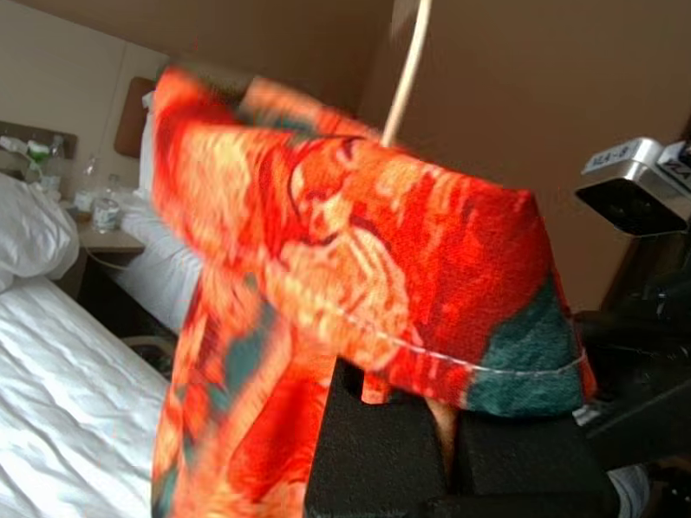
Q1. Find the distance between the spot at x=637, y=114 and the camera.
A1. 94 inches

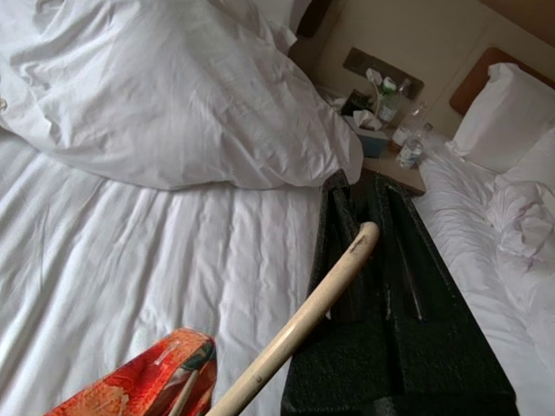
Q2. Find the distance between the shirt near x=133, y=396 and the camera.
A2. 9 inches

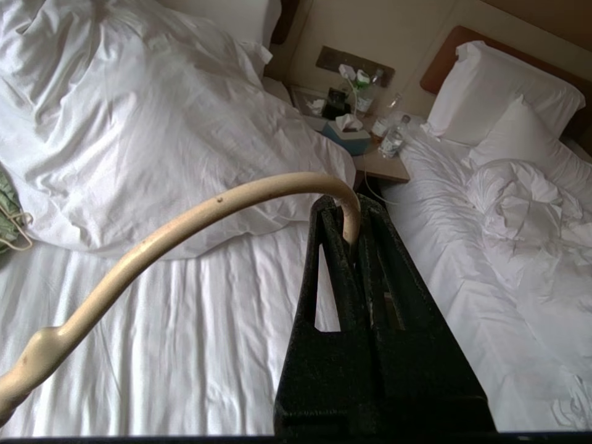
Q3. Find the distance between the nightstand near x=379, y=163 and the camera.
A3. 62 inches

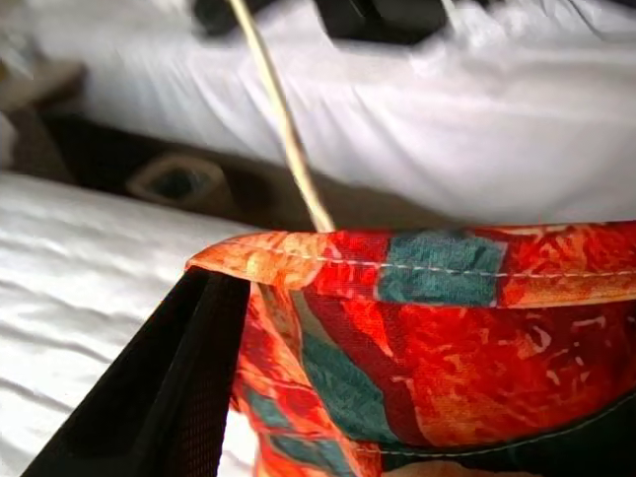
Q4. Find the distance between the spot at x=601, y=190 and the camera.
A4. 42 inches

